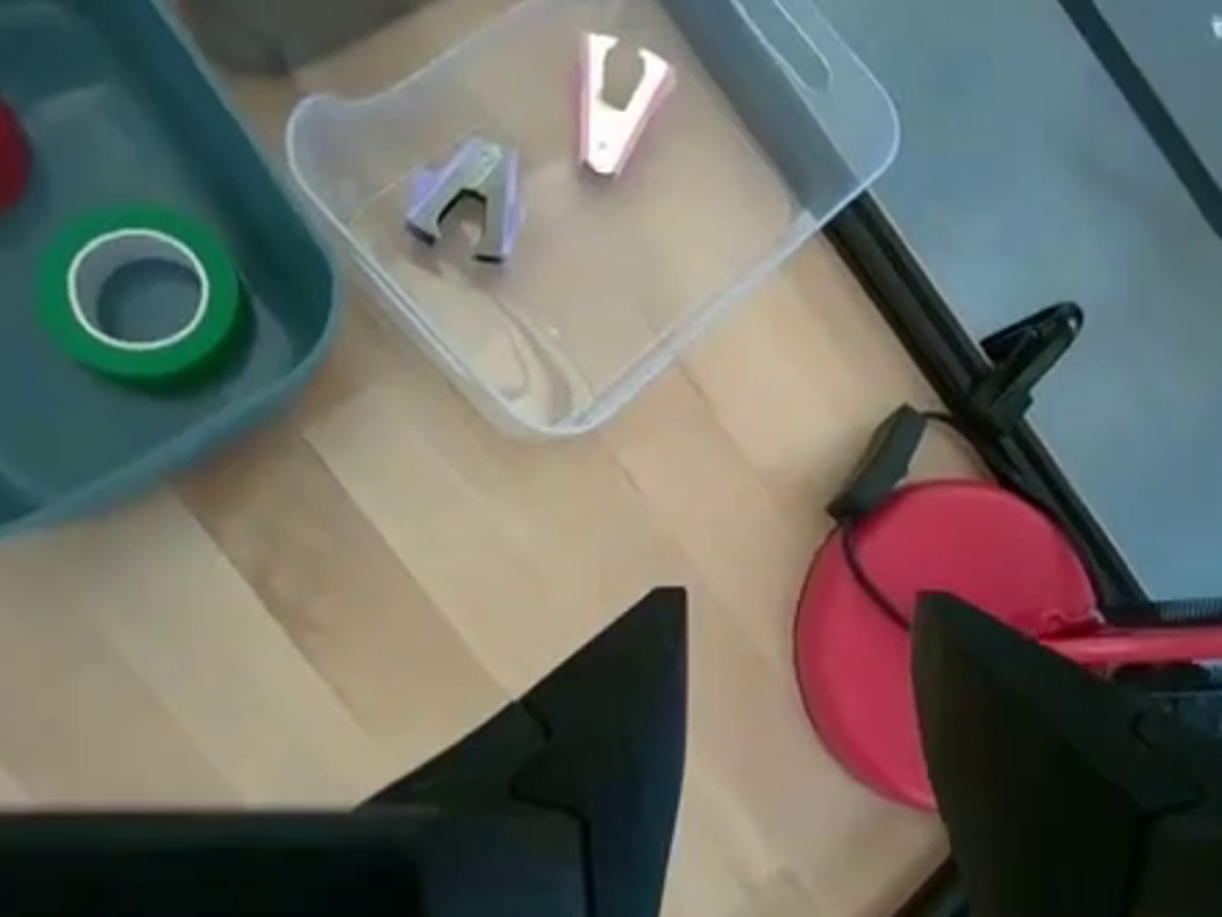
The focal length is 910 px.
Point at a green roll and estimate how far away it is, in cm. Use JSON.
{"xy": [120, 237], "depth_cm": 31.0}
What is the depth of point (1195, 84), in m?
1.738
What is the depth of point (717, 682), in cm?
38.5
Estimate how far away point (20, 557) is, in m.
0.309
